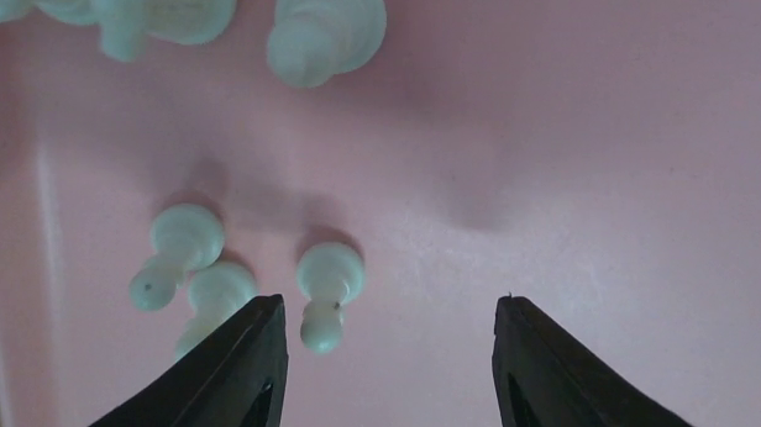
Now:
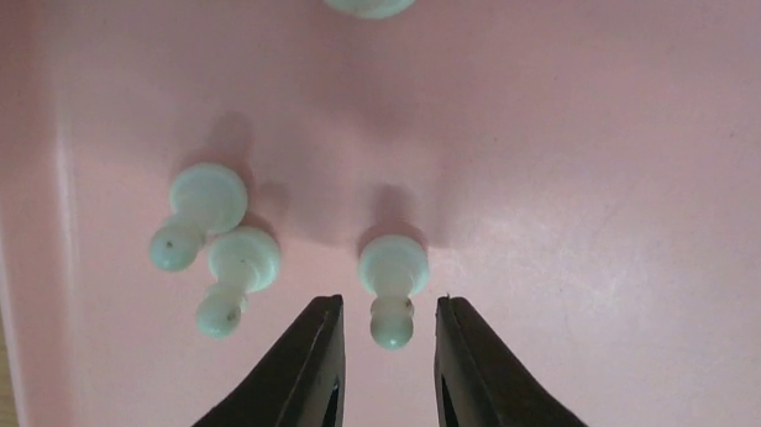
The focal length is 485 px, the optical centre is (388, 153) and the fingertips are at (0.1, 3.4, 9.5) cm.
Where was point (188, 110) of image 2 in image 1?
[166, 156]
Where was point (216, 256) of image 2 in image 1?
[195, 290]
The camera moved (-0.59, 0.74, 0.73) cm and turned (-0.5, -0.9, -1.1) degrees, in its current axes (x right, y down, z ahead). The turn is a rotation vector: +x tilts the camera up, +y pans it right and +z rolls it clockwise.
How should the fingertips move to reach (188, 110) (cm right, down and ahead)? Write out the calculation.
Same point in image 1: (166, 156)
Lens distortion: small
Corrected for the turn = (166, 156) rotated by (0.5, 0.9, 1.1) degrees = (175, 148)
Disparity in y = 148 − 110 = 38 px
Pixels from centre = 148 − 153 = -5 px
Depth = (focal length × move down − pixels from centre × move ahead) / disparity = (485 × 0.74 − (-5) × 0.73) / 38 = (358.9 − (-3.65)) / 38 = 362.55 / 38 = 9.5 cm
Right of the camera = (x − centre x) × depth / focal length = (188 − 388) × 9.5 / 485 = -3.9 cm
Down from the camera = (y − centre y) × depth / focal length = (110 − 153) × 9.5 / 485 = -0.8 cm
From the fingertips = (right, down, depth) − fingertips = (-3.9, -0.8, 9.5) − (0.1, 3.4, 9.5) = (-4.0, -4.2, 0.0) cm
Between the fingers? no
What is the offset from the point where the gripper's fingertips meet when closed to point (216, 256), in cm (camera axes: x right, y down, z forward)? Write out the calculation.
Same point in image 1: (195, 290)
Lens distortion: small
Corrected for the turn = (195, 290) rotated by (0.5, 0.9, 1.1) degrees = (202, 281)
Disparity in y = 281 − 256 = 25 px
Pixels from centre = 281 − 153 = 128 px
Depth = (focal length × move down − pixels from centre × move ahead) / disparity = (485 × 0.74 − 128 × 0.73) / 25 = (358.9 − 93.44) / 25 = 265.46 / 25 = 10.6 cm
Right of the camera = (x − centre x) × depth / focal length = (216 − 388) × 10.6 / 485 = -3.8 cm
Down from the camera = (y − centre y) × depth / focal length = (256 − 153) × 10.6 / 485 = 2.3 cm
From the fingertips = (right, down, depth) − fingertips = (-3.8, 2.3, 10.6) − (0.1, 3.4, 9.5) = (-3.9, -1.1, 1.1) cm
Between the fingers? maybe
